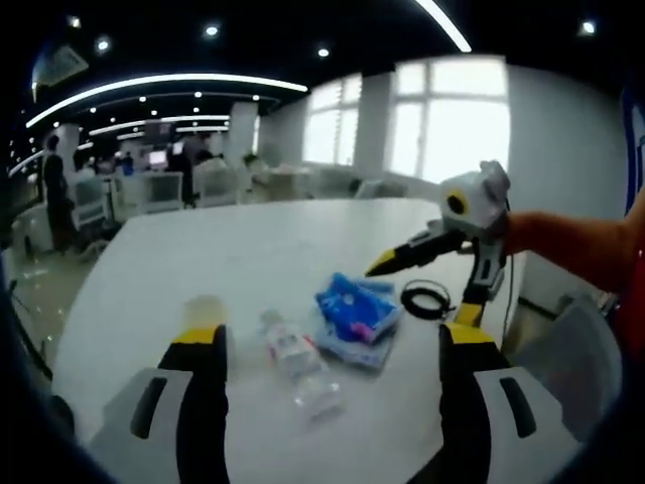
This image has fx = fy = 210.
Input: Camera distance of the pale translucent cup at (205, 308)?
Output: 9.1 inches
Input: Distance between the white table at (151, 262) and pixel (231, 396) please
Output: 17.5 inches
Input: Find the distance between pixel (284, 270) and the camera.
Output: 19.4 inches
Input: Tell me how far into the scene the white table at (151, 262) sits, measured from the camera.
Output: 16.5 inches
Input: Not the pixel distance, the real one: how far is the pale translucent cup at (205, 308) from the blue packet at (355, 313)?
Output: 8.8 inches
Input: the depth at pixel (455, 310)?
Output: 14.8 inches
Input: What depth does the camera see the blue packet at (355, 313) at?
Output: 12.8 inches
